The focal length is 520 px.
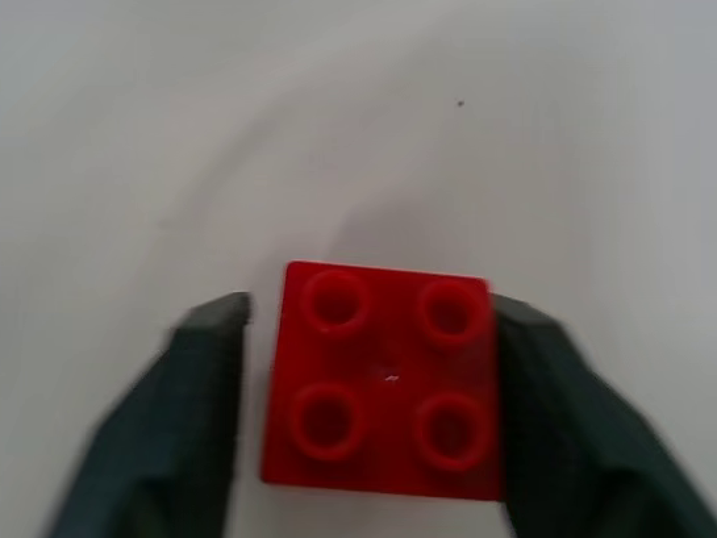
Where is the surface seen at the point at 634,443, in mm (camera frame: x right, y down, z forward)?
(34, 22, 66)

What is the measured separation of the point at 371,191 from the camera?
132mm

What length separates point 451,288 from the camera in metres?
0.09

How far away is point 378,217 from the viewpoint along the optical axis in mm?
129

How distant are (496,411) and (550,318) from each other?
1.7cm

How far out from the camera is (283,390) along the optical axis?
81 mm

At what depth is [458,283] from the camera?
0.279ft

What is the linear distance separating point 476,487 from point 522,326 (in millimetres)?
25

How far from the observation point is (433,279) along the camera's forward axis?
0.09 metres

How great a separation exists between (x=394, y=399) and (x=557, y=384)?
0.075 feet

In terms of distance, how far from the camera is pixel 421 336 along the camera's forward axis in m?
0.08

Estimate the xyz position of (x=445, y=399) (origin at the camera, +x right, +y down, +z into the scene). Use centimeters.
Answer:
(1.2, 1.9, 7.6)

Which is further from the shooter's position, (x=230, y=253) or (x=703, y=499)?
(x=230, y=253)

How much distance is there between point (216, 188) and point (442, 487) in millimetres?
88

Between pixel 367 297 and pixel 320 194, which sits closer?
pixel 367 297

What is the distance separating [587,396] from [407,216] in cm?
6.9

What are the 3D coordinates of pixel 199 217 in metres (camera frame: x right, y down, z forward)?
(-0.039, -0.013, 0.124)

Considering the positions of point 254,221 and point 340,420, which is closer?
point 340,420

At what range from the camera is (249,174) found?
13.1 cm

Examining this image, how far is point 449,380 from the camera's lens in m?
0.08
